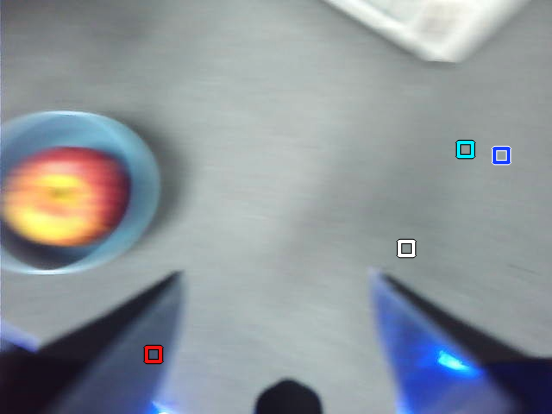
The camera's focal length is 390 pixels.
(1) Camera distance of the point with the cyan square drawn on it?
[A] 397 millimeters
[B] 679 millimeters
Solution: A
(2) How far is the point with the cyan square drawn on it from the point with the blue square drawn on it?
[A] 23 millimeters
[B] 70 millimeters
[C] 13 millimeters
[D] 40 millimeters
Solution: D
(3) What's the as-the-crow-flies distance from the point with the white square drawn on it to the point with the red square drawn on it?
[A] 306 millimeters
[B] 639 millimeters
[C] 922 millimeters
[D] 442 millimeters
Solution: A
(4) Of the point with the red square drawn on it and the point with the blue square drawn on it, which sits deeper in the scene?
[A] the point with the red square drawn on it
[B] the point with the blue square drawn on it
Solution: B
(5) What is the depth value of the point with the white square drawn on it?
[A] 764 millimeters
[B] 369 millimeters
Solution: B
